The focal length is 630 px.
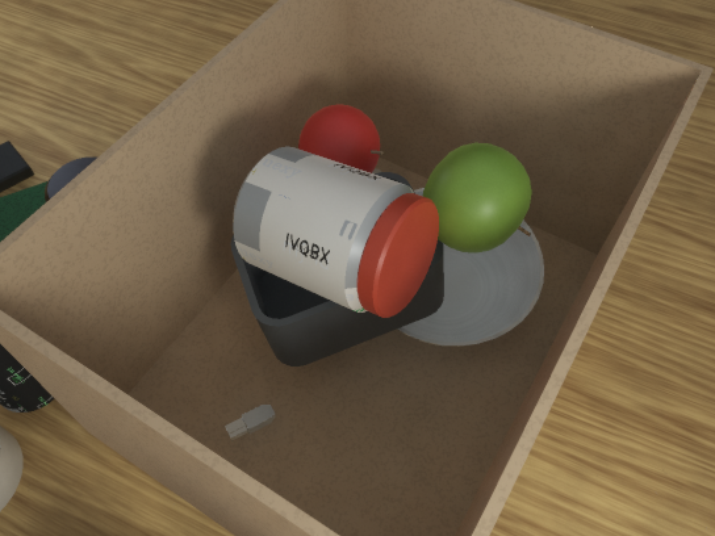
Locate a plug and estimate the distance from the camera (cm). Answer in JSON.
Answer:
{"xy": [251, 422], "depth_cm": 50.9}

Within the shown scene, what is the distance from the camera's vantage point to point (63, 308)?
414mm

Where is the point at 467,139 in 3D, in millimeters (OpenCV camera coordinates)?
(104, -121, 605)

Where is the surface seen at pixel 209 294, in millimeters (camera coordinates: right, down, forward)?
(-136, 25, 582)

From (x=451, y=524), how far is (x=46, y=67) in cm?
69.9

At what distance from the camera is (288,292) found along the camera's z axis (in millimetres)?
534

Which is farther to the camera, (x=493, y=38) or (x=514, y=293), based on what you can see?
(x=514, y=293)

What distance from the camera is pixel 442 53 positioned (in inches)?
21.61

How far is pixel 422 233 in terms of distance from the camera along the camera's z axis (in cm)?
40.8

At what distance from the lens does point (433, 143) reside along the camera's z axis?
634 mm

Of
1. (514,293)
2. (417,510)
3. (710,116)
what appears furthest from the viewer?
(710,116)

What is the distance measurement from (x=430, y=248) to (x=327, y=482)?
206 millimetres

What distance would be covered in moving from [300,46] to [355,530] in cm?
38.8

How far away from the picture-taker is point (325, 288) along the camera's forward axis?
400mm

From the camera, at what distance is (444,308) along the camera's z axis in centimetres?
57.3

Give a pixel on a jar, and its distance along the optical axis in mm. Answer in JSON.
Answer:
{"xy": [335, 230], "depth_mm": 381}

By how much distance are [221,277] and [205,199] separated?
10.4 centimetres

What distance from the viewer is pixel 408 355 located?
55.7cm

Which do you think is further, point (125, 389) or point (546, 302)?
point (546, 302)
